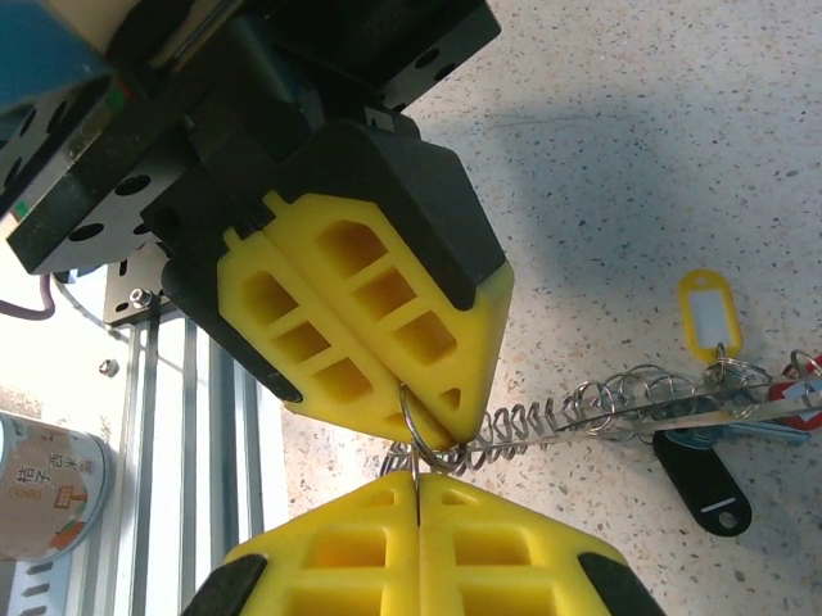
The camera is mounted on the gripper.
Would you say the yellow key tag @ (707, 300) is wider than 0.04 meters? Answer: nope
